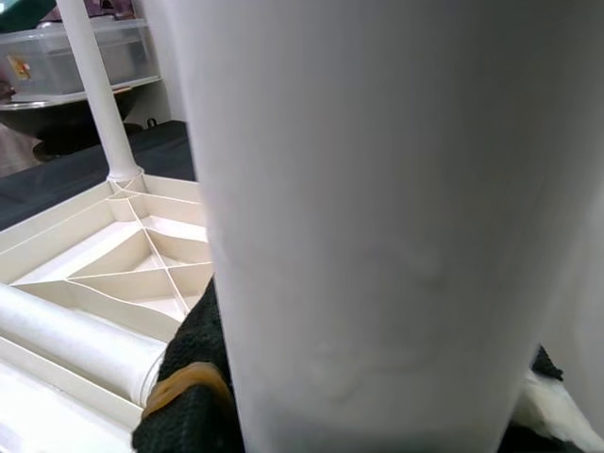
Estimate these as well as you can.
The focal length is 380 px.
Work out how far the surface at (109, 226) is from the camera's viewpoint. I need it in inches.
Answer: 19.5
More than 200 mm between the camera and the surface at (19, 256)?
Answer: Yes
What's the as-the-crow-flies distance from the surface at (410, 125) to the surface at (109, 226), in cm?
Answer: 52.1
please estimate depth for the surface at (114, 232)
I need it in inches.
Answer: 18.8
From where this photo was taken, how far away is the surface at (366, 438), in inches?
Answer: 2.7
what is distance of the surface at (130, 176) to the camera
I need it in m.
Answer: 0.538
